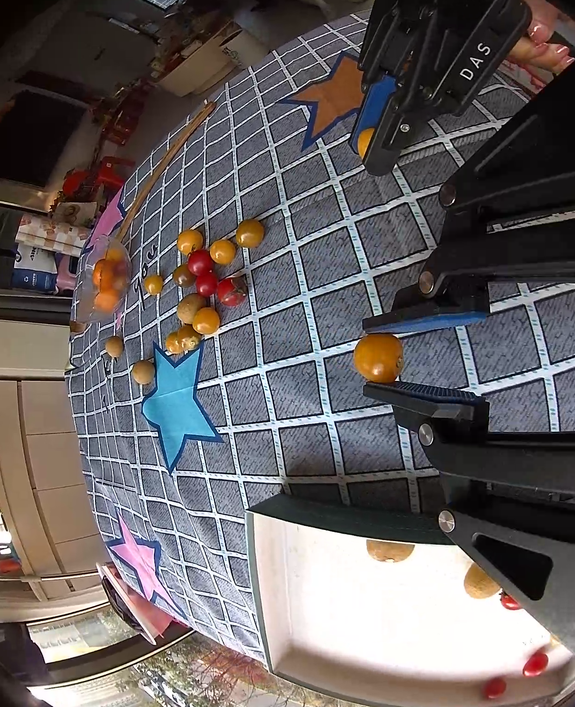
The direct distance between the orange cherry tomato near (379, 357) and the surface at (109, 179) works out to 247.7 centimetres.
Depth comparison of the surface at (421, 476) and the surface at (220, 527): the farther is the surface at (220, 527).
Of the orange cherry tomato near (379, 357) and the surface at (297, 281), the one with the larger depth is the surface at (297, 281).
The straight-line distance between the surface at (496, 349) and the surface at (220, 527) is 25.4 centimetres.
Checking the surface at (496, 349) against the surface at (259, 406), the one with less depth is the surface at (496, 349).
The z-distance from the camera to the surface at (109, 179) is 160.2 centimetres.
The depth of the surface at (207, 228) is 24.8 centimetres.
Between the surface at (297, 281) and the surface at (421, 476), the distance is 14.5 centimetres.
